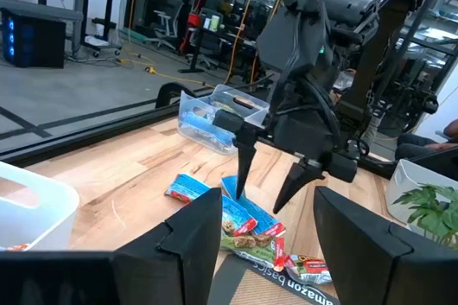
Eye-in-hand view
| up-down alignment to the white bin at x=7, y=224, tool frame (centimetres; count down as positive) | +8 |
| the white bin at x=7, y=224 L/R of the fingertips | left |
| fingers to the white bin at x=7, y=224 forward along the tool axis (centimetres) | 10 |
